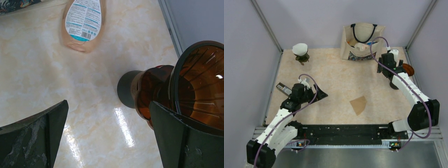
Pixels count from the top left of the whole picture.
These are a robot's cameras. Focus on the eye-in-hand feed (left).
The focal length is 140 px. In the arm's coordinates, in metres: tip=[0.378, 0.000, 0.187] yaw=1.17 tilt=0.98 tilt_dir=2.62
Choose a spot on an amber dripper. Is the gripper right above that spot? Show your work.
Amber dripper: at (190, 94)
Spot straight below the gripper: (96, 101)
Gap right in the picture: about 0.117 m
Gap up in the picture: about 0.011 m
Picture right, in the arm's axes = (cos(yaw), sin(yaw)) = (cos(1.17), sin(1.17)) = (0.390, 0.921)
Picture up, in the arm's axes = (-sin(yaw), cos(yaw)) = (-0.921, 0.390)
Move = gap right * picture right + gap up * picture up = 0.117 * (0.390, 0.921) + 0.011 * (-0.921, 0.390) = (0.035, 0.112) m
Target = tip + move = (0.378, 0.000) + (0.035, 0.112) = (0.413, 0.112) m
Length of the move = sqrt(0.035^2 + 0.112^2) = 0.117 m
Lined up (within 0.02 m)? 0.117 >= 0.02, so no
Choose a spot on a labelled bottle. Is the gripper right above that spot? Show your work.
Labelled bottle: at (84, 21)
Spot straight below the gripper: (96, 101)
Gap right in the picture: about -0.031 m
Gap up in the picture: about 0.155 m
Picture right, in the arm's axes = (cos(yaw), sin(yaw)) = (cos(1.17), sin(1.17)) = (0.390, 0.921)
Picture up, in the arm's axes = (-sin(yaw), cos(yaw)) = (-0.921, 0.390)
Move = gap right * picture right + gap up * picture up = -0.031 * (0.390, 0.921) + 0.155 * (-0.921, 0.390) = (-0.155, 0.032) m
Target = tip + move = (0.378, 0.000) + (-0.155, 0.032) = (0.223, 0.032) m
Length of the move = sqrt((-0.155)^2 + 0.032^2) = 0.158 m
Lined up (within 0.02 m)? 0.158 >= 0.02, so no
